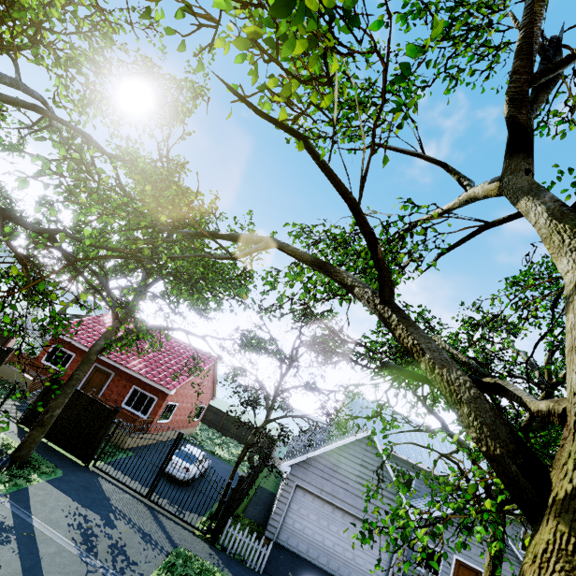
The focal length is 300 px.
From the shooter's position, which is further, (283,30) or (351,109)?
(351,109)

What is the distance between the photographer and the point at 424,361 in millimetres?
2780

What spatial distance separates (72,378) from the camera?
40.3 ft

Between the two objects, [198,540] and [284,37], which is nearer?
[284,37]

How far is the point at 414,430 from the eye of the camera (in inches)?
306

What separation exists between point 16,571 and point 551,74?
14033 mm

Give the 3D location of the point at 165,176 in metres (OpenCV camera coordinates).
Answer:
(-5.15, -4.66, 12.53)

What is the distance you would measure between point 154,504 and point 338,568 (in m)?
8.57

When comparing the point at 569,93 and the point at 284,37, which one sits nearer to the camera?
the point at 284,37

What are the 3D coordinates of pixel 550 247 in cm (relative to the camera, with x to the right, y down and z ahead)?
(237, -36, 271)

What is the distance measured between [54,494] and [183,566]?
5.24m

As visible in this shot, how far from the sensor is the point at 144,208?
15.8ft

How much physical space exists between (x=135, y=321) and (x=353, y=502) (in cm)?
1318

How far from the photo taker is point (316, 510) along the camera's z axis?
14.0 m

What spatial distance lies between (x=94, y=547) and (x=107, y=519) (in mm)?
1518

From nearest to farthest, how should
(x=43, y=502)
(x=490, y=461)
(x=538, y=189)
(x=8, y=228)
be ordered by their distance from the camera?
(x=490, y=461) < (x=538, y=189) < (x=8, y=228) < (x=43, y=502)

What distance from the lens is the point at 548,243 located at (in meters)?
2.74

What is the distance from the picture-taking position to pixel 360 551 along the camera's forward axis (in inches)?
527

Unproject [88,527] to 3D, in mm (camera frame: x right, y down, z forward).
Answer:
(-6582, 7906, 9769)

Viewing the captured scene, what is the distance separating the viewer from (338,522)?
13814 millimetres

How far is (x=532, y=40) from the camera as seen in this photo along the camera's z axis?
3.65 m

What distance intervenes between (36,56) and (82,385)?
20292mm

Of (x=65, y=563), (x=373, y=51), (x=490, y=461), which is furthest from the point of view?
(x=65, y=563)
